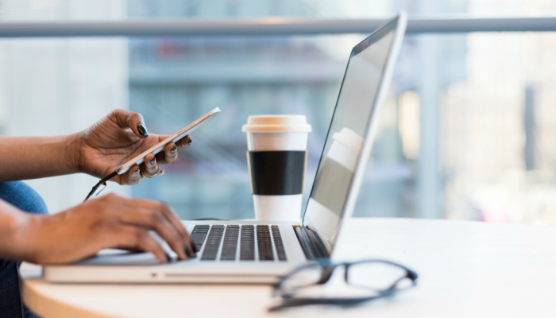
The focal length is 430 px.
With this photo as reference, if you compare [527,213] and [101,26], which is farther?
[527,213]

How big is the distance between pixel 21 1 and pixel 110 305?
2.32 meters

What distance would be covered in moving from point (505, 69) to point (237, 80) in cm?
130

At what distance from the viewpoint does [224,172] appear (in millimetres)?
2164

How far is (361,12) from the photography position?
7.29ft

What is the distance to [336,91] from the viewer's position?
2184 mm

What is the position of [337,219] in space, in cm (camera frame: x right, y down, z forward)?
(6, 6, 42)

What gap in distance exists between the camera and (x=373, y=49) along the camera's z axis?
490 millimetres

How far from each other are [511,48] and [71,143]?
2.00m

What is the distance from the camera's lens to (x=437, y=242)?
57 cm

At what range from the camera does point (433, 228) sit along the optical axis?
0.67 meters

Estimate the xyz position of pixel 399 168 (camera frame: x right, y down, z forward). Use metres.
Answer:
(0.61, 0.05, 2.18)

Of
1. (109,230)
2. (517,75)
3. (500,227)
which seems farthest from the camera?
(517,75)

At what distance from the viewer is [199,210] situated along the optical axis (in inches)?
88.8

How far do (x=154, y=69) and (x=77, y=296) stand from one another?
2015 mm

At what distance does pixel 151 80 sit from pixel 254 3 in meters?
0.66

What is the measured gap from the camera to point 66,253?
0.36m

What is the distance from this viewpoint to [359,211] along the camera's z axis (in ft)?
7.48

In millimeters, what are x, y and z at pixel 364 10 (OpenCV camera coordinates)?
(441, -759, 2217)

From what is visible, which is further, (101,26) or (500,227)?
(101,26)

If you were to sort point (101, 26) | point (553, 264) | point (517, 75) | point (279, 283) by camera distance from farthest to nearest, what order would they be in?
1. point (517, 75)
2. point (101, 26)
3. point (553, 264)
4. point (279, 283)

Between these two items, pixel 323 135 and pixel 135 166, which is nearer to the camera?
pixel 135 166

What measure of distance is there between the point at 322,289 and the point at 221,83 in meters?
1.92
